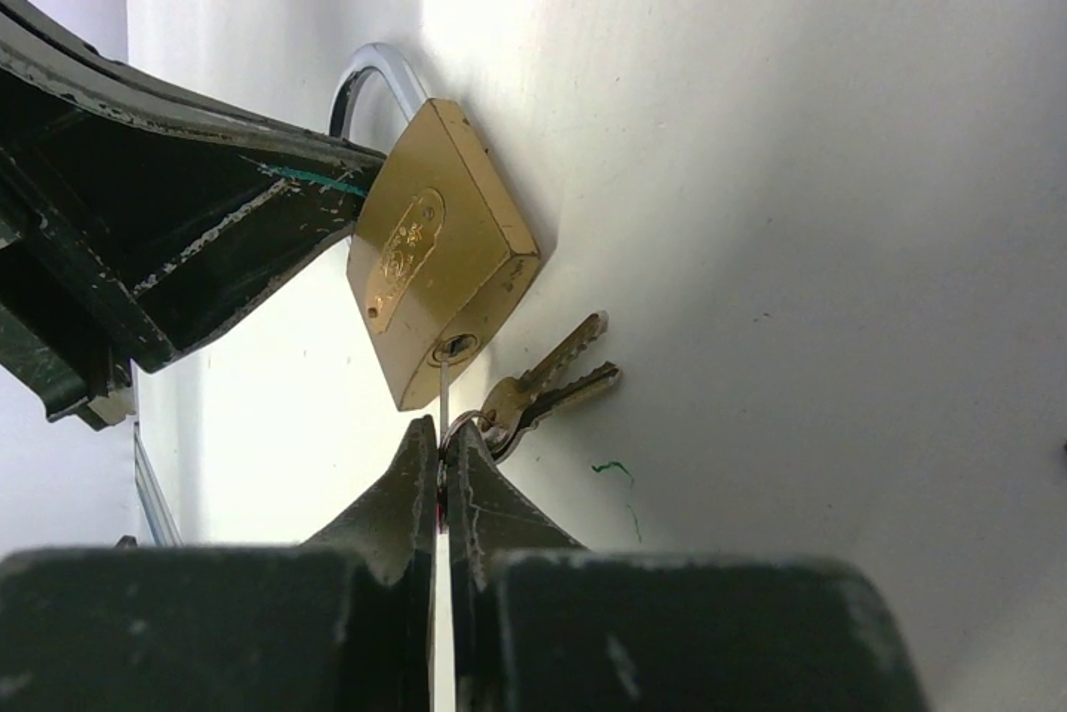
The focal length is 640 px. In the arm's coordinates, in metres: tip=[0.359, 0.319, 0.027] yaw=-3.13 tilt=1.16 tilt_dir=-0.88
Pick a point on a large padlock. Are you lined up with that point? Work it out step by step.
Large padlock: at (443, 266)
Where the gripper would land if lowered vertically: (504, 422)
Gap right in the picture ≈ -0.001 m
Gap up in the picture ≈ 0.038 m
Picture right, in the arm's axes = (cos(yaw), sin(yaw)) = (cos(-3.13), sin(-3.13)) = (-1.000, -0.012)
Picture up, in the arm's axes = (-sin(yaw), cos(yaw)) = (0.012, -1.000)
Move = gap right · picture right + gap up · picture up = -0.001 · (-1.000, -0.012) + 0.038 · (0.012, -1.000) = (0.001, -0.038) m
Goal = tip + move = (0.359, 0.319) + (0.001, -0.038) = (0.360, 0.281) m
Length of the move = √(0.001² + (-0.038)²) = 0.038 m
Lined up (within 0.02 m)? 0.038 ≥ 0.02, so no
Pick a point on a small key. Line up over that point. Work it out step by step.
Small key: at (522, 401)
Where the gripper would land if lowered vertically: (504, 422)
Gap right in the picture ≈ 0.013 m
Gap up in the picture ≈ 0.008 m
Picture right, in the arm's axes = (cos(yaw), sin(yaw)) = (cos(-3.13), sin(-3.13)) = (-1.000, -0.012)
Picture up, in the arm's axes = (-sin(yaw), cos(yaw)) = (0.012, -1.000)
Move = gap right · picture right + gap up · picture up = 0.013 · (-1.000, -0.012) + 0.008 · (0.012, -1.000) = (-0.013, -0.008) m
Goal = tip + move = (0.359, 0.319) + (-0.013, -0.008) = (0.346, 0.311) m
Length of the move = √((-0.013)² + (-0.008)²) = 0.015 m
Lined up before moving (within 0.02 m)? 0.015 < 0.02, so yes
